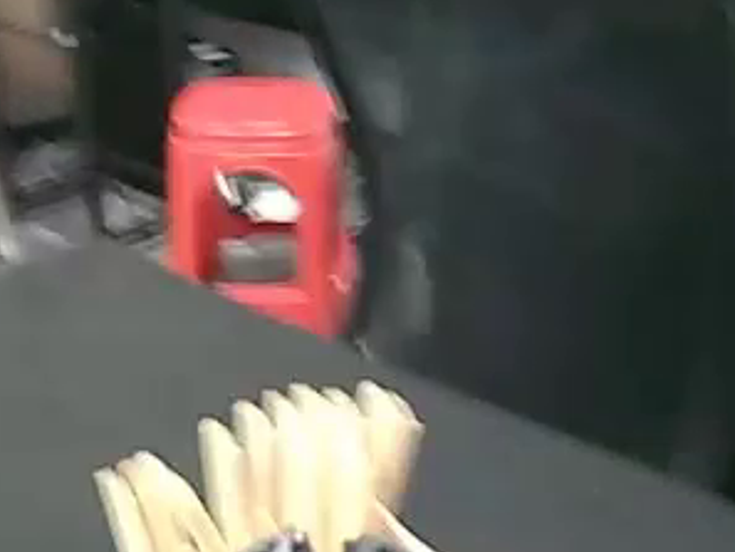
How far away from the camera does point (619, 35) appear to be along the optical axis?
0.657 meters

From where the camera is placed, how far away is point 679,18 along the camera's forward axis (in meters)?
0.629

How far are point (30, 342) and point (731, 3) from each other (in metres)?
0.424

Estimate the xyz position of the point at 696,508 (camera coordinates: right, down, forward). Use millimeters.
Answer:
(149, 105, 501)

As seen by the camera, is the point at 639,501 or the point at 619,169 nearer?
the point at 639,501

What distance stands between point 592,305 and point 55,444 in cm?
40.0

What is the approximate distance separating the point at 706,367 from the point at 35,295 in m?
0.443

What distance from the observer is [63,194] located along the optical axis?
2.212 meters

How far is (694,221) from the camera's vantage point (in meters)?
0.712

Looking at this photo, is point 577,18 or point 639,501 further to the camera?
point 577,18

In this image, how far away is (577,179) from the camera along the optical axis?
74.4cm

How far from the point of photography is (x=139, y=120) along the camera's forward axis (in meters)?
2.166

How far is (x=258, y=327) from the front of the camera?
2.101ft

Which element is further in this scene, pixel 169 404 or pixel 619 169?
pixel 619 169

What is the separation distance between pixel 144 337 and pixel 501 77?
0.286 m

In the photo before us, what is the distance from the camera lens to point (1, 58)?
2.218 metres

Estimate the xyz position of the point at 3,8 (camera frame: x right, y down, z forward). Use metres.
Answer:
(-0.688, -0.503, 2.187)

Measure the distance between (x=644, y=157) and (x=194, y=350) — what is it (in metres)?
0.304

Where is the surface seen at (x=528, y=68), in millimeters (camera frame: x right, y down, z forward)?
(101, -130, 715)

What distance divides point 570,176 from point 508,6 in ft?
0.400

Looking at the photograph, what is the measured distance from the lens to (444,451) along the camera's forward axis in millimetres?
540
